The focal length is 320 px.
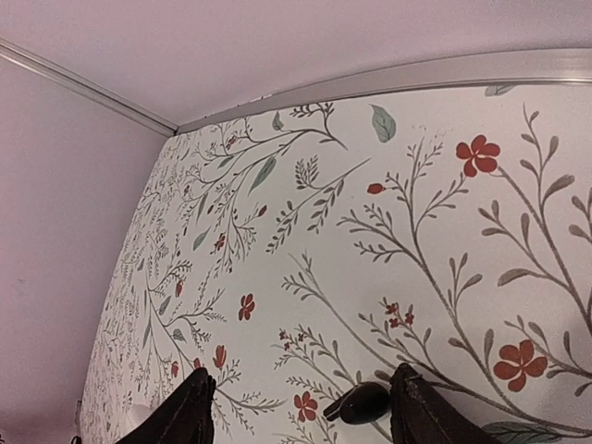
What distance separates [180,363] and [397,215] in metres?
0.199

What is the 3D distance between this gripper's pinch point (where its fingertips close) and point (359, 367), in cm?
2.9

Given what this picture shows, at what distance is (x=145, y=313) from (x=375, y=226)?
0.301 metres

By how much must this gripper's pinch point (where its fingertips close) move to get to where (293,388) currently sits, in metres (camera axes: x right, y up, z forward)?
(-0.003, -0.024, 0.037)

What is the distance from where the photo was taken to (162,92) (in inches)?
16.24

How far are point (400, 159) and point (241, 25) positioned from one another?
0.151 m

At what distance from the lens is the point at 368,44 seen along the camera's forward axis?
16.5cm

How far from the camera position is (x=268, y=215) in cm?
19.7

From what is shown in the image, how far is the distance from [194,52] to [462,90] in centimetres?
24.1

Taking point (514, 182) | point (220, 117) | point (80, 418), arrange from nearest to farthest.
point (514, 182) → point (220, 117) → point (80, 418)

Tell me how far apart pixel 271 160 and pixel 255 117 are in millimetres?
76

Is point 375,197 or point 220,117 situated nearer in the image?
point 375,197

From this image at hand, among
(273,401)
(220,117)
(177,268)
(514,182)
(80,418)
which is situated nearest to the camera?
(514,182)

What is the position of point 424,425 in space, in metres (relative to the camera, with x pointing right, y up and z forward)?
(0.032, -0.052, 0.064)

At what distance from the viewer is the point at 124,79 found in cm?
41.2

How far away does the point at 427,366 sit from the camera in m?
0.092

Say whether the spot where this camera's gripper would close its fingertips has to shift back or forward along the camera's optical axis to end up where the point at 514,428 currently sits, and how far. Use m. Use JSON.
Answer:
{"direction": "back", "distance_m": 0.031}

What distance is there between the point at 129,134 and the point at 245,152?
477mm

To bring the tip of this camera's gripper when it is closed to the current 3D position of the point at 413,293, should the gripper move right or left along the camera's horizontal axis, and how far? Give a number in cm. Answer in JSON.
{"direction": "right", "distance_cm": 4.1}

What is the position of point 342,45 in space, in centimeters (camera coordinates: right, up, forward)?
(2.9, 10.9, 17.6)

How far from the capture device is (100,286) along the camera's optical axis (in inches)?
23.86

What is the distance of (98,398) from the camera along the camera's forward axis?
41.2cm

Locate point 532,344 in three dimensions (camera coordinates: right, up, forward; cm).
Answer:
(6.8, -3.6, 6.9)

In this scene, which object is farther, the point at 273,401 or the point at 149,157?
the point at 149,157

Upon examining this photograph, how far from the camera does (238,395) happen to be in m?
0.157

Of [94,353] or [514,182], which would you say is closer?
[514,182]

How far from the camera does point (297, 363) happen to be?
0.135 m
